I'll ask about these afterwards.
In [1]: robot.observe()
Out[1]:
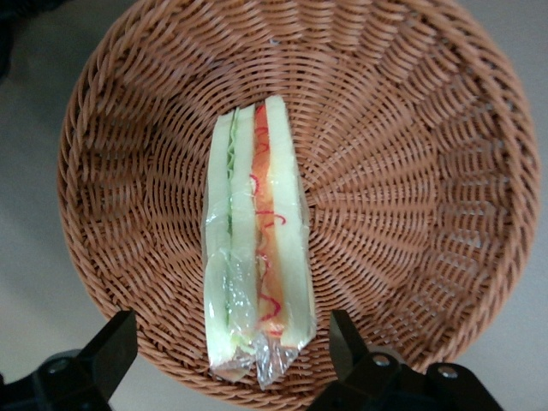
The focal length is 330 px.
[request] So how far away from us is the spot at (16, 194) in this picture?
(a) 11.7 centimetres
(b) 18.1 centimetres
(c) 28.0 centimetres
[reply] c
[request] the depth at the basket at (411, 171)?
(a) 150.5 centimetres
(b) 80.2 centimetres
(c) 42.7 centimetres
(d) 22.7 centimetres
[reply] d
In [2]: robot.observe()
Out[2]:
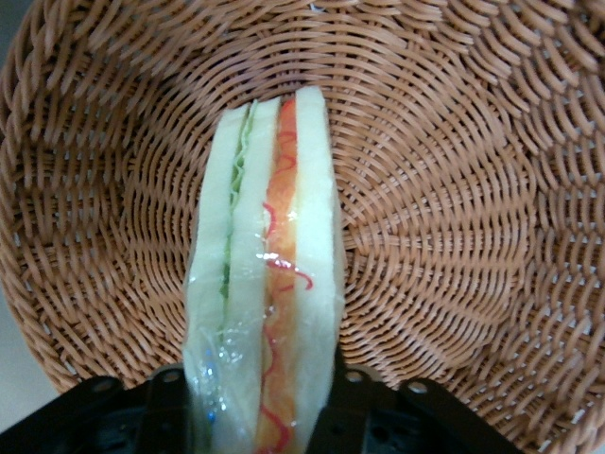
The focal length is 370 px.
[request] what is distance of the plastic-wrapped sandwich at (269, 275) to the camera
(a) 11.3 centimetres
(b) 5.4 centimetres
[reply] a
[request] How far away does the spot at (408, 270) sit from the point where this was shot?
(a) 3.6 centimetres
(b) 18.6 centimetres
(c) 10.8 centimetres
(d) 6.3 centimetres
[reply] b
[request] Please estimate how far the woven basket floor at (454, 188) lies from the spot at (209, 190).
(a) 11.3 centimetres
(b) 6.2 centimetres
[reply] a
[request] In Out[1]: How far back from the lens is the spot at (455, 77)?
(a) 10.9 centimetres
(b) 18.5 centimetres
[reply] b
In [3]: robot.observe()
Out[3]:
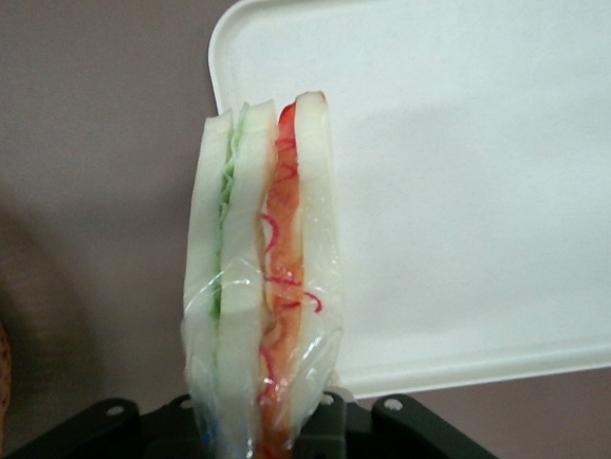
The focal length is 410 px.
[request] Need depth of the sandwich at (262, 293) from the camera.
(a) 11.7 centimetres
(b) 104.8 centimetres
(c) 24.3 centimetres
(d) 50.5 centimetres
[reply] a
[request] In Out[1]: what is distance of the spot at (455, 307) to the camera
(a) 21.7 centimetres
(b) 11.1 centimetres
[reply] a
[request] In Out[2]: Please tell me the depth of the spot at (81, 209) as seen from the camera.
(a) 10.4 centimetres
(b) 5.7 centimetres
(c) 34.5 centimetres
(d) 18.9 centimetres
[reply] d
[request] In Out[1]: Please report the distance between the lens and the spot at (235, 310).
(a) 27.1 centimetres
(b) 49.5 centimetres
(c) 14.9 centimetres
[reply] c
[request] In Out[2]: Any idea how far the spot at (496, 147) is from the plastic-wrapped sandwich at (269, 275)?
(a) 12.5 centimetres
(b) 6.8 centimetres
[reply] a
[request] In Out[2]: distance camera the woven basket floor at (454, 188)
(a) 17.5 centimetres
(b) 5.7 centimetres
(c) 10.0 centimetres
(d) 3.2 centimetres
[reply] a
